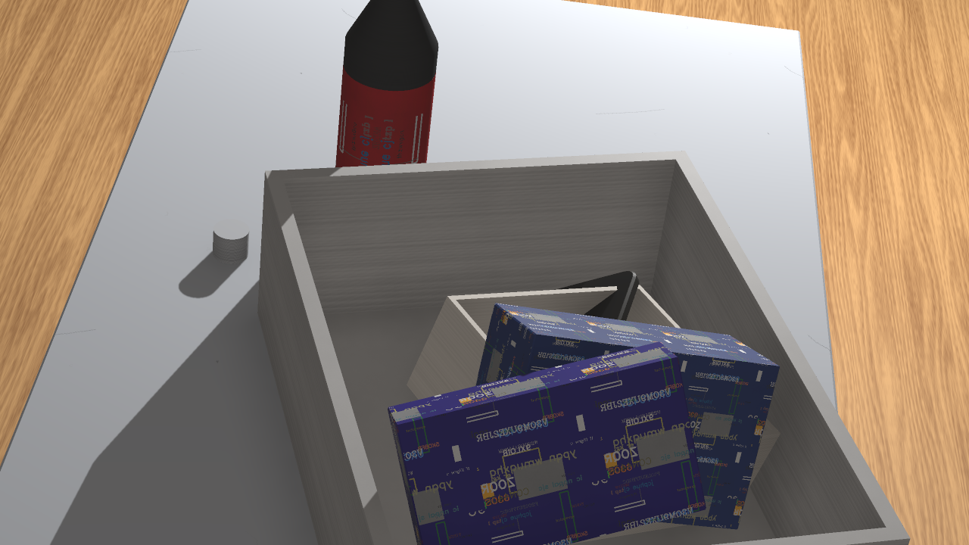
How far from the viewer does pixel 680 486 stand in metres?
1.168

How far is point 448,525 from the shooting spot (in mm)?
1149

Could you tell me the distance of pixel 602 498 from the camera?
1.162 m

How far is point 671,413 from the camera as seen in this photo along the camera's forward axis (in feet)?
3.803

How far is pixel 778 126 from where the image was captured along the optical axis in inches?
69.15

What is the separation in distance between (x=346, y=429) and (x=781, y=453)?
29.3 centimetres

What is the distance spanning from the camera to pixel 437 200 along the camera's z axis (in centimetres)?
144.0

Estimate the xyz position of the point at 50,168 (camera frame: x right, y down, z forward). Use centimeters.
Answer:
(-56.6, -13.6, 272.5)

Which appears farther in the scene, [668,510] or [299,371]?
[299,371]

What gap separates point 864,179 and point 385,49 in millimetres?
1551

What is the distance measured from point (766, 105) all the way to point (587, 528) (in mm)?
705

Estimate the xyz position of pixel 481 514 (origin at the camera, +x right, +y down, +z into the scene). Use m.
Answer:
(-0.001, 0.133, 1.151)

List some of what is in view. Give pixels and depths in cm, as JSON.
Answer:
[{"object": "box", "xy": [551, 453], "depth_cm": 115.2}]

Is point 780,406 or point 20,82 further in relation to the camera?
point 20,82

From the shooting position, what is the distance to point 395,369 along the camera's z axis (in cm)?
143.4

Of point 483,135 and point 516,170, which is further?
point 483,135

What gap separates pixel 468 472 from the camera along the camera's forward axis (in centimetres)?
114.6

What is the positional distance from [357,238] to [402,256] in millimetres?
38
